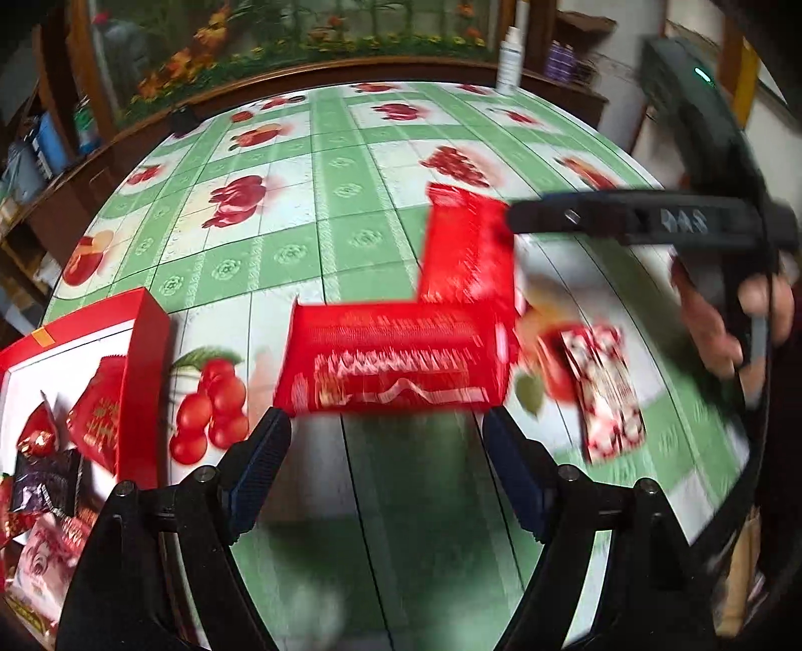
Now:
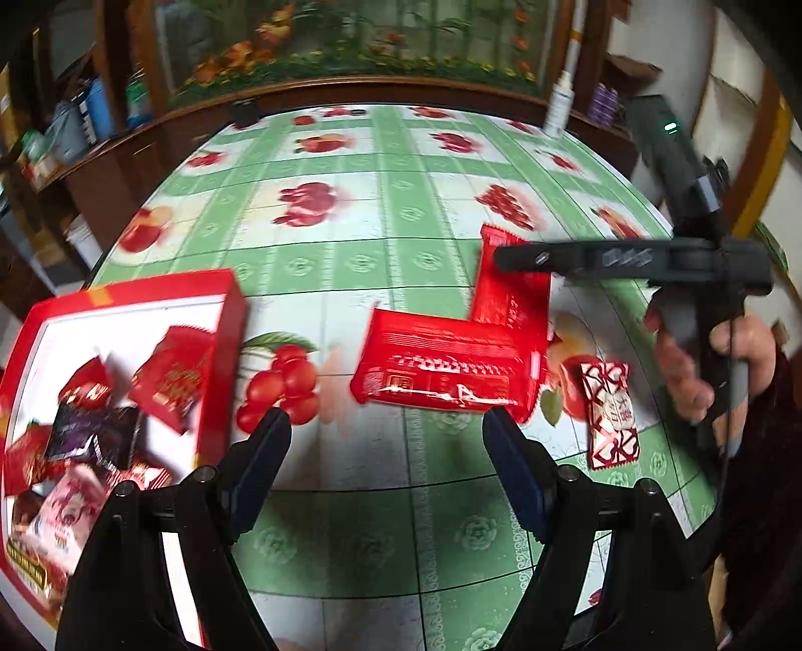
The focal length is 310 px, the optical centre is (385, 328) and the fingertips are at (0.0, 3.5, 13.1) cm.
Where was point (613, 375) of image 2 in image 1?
[604, 344]
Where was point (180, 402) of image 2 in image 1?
[106, 440]
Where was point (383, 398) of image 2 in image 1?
[313, 409]
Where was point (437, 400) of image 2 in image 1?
[377, 403]
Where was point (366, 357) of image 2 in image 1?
[289, 363]
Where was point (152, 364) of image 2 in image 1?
[83, 402]
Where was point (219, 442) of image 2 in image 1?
[152, 477]
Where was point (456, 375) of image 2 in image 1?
[399, 370]
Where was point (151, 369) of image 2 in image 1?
[81, 409]
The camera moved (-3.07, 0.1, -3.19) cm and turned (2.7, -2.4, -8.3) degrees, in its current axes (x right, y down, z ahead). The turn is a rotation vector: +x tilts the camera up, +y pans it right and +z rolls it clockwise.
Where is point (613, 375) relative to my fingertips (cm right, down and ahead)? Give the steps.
Same point in image 1: (604, 344)
Lens distortion: too large to triangulate
Depth ≈ 16.9 cm
Right of the camera ≈ 15.7 cm
Down from the camera ≈ 3.3 cm
From the fingertips = (right, down, depth) − fingertips = (15.7, 3.3, 16.9) − (0.0, 3.5, 13.1) = (15.7, -0.2, 3.8) cm
Would closing now pinch that exact spot? no
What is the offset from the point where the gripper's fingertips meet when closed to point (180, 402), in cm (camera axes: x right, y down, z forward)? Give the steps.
Same point in image 1: (106, 440)
Lens distortion: too large to triangulate
Depth ≈ 13.0 cm
Right of the camera ≈ -10.5 cm
Down from the camera ≈ 3.8 cm
From the fingertips = (right, down, depth) − fingertips = (-10.5, 3.8, 13.0) − (0.0, 3.5, 13.1) = (-10.5, 0.3, -0.1) cm
Would closing now pinch that exact spot? no
